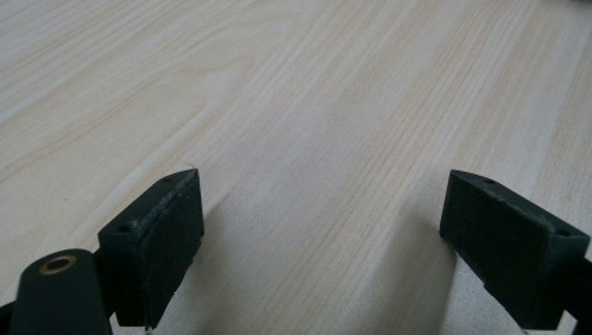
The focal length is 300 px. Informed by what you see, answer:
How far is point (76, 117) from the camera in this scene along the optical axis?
125 millimetres

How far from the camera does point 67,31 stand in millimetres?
150

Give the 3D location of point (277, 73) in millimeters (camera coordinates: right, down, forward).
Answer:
(-8, -42, 136)

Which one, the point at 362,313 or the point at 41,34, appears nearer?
the point at 362,313

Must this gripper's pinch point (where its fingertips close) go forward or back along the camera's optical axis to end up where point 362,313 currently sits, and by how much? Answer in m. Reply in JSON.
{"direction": "back", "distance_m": 0.022}

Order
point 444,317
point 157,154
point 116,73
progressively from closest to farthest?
1. point 444,317
2. point 157,154
3. point 116,73

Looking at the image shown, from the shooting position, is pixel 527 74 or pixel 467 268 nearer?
pixel 467 268

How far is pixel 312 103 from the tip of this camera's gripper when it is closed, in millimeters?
37

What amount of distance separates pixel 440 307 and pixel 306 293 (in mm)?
41

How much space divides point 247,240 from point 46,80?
12.0cm

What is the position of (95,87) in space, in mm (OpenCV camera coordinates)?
(-88, -35, 132)

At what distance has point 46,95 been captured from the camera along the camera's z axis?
0.130m

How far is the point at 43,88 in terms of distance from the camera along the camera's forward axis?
0.434 feet

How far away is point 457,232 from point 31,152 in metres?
0.153

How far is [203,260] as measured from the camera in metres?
0.098

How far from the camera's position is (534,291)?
0.203 ft

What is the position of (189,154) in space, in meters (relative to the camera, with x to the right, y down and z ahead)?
(-0.041, -0.005, 0.116)

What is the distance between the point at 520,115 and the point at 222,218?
0.126 meters

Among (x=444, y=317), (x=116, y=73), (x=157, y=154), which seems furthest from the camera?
(x=116, y=73)

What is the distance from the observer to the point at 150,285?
6.2 cm

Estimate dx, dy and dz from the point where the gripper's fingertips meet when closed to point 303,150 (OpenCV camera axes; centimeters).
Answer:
(-0.7, -1.3, 0.5)

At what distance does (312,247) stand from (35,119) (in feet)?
0.409

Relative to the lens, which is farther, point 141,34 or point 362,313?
point 141,34

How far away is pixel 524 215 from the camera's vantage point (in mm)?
64

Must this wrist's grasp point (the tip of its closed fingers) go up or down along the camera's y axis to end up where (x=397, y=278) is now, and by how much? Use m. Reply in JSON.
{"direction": "down", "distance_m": 0.028}

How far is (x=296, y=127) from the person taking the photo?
0.400 feet
